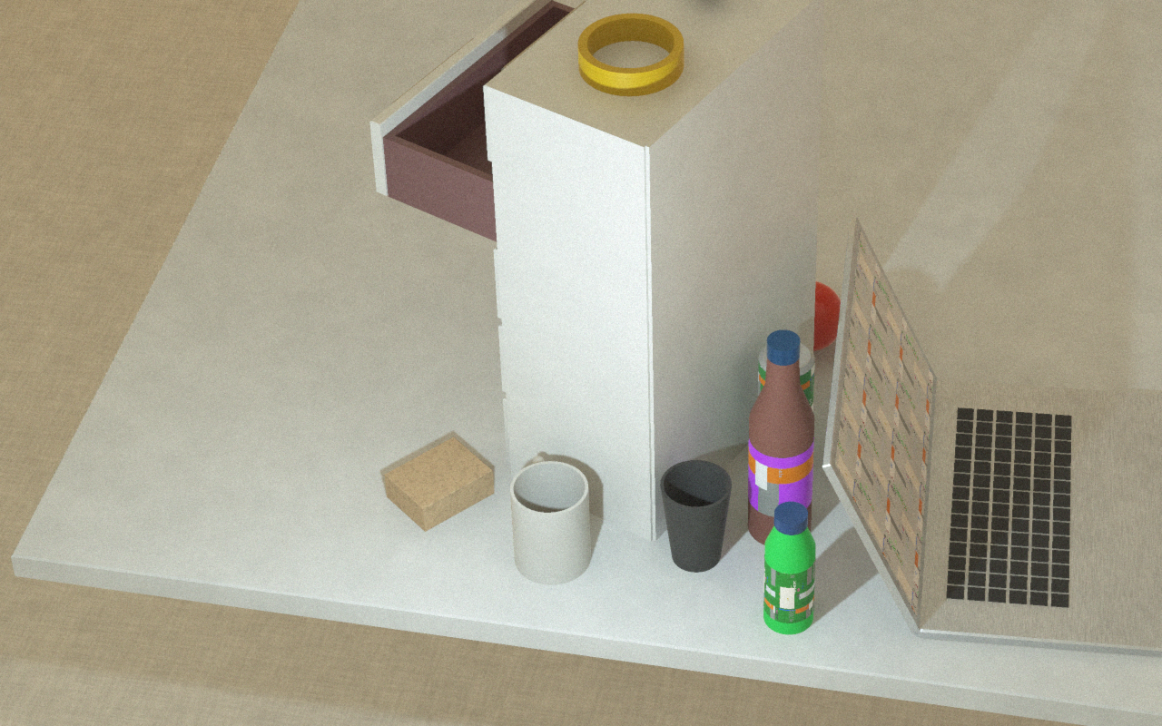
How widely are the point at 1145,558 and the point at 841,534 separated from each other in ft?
0.93

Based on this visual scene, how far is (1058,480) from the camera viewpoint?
2.75m

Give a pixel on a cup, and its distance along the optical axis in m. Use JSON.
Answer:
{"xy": [695, 513], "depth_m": 2.624}

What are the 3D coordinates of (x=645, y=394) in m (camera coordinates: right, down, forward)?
(0.058, 0.028, 2.602)

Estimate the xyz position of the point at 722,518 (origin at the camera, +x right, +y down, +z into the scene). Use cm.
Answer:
(13.0, 14.3, 264.7)

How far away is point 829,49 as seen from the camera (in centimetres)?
332.6

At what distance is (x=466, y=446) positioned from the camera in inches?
111.35

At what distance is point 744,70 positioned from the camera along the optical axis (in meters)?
2.52

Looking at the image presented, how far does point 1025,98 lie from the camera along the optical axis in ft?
10.64

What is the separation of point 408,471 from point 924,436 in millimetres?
498

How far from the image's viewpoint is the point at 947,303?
9.755 ft

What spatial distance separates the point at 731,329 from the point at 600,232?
0.23 metres

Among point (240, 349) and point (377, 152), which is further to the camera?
point (240, 349)

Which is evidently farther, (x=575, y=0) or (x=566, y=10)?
(x=575, y=0)

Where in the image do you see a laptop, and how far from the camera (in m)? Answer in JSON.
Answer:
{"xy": [993, 489], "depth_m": 2.742}

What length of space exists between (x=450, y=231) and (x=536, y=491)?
48.4 cm

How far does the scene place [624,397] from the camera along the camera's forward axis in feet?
8.60

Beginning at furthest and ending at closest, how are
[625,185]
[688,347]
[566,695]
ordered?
1. [566,695]
2. [688,347]
3. [625,185]

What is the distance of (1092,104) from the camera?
3229mm
